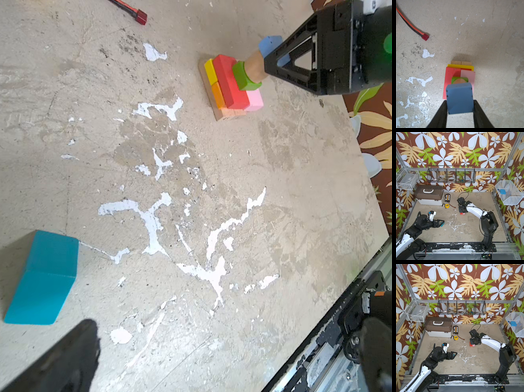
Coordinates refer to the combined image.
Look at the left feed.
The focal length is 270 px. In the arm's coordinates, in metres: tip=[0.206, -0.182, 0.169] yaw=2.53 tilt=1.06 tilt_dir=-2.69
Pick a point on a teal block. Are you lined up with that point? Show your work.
Teal block: at (42, 277)
Going straight down, the gripper lands at: (90, 322)
Error right in the image ≈ -0.042 m
Error up in the image ≈ 0.027 m
Image right, in the arm's axes = (cos(yaw), sin(yaw)) = (cos(2.53), sin(2.53)) = (-0.819, 0.574)
Image up, in the arm's axes = (-sin(yaw), cos(yaw)) = (-0.574, -0.819)
Move = error right × image right + error up × image up = -0.042 × (-0.819, 0.574) + 0.027 × (-0.574, -0.819) = (0.019, -0.046) m
Goal = tip + move = (0.206, -0.182) + (0.019, -0.046) = (0.225, -0.228) m
Length of the move = √(0.019² + (-0.046)²) = 0.050 m
Lined up (within 0.02 m)? 0.050 ≥ 0.02, so no
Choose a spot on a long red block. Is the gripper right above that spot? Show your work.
Long red block: at (228, 81)
Going straight down, the gripper lands at: (90, 322)
Error right in the image ≈ 0.093 m
Error up in the image ≈ 0.241 m
Image right, in the arm's axes = (cos(yaw), sin(yaw)) = (cos(2.53), sin(2.53)) = (-0.819, 0.574)
Image up, in the arm's axes = (-sin(yaw), cos(yaw)) = (-0.574, -0.819)
Move = error right × image right + error up × image up = 0.093 × (-0.819, 0.574) + 0.241 × (-0.574, -0.819) = (-0.215, -0.144) m
Goal = tip + move = (0.206, -0.182) + (-0.215, -0.144) = (-0.009, -0.326) m
Length of the move = √((-0.215)² + (-0.144)²) = 0.259 m
Lined up (within 0.02 m)? 0.259 ≥ 0.02, so no
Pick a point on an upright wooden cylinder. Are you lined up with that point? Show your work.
Upright wooden cylinder: at (254, 64)
Going straight down, the gripper lands at: (90, 322)
Error right in the image ≈ 0.107 m
Error up in the image ≈ 0.250 m
Image right, in the arm's axes = (cos(yaw), sin(yaw)) = (cos(2.53), sin(2.53)) = (-0.819, 0.574)
Image up, in the arm's axes = (-sin(yaw), cos(yaw)) = (-0.574, -0.819)
Move = error right × image right + error up × image up = 0.107 × (-0.819, 0.574) + 0.250 × (-0.574, -0.819) = (-0.231, -0.143) m
Goal = tip + move = (0.206, -0.182) + (-0.231, -0.143) = (-0.025, -0.325) m
Length of the move = √((-0.231)² + (-0.143)²) = 0.272 m
Lined up (within 0.02 m)? 0.272 ≥ 0.02, so no
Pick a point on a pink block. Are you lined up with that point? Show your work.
Pink block: at (254, 101)
Going straight down, the gripper lands at: (90, 322)
Error right in the image ≈ 0.139 m
Error up in the image ≈ 0.238 m
Image right, in the arm's axes = (cos(yaw), sin(yaw)) = (cos(2.53), sin(2.53)) = (-0.819, 0.574)
Image up, in the arm's axes = (-sin(yaw), cos(yaw)) = (-0.574, -0.819)
Move = error right × image right + error up × image up = 0.139 × (-0.819, 0.574) + 0.238 × (-0.574, -0.819) = (-0.250, -0.115) m
Goal = tip + move = (0.206, -0.182) + (-0.250, -0.115) = (-0.044, -0.297) m
Length of the move = √((-0.250)² + (-0.115)²) = 0.275 m
Lined up (within 0.02 m)? 0.275 ≥ 0.02, so no
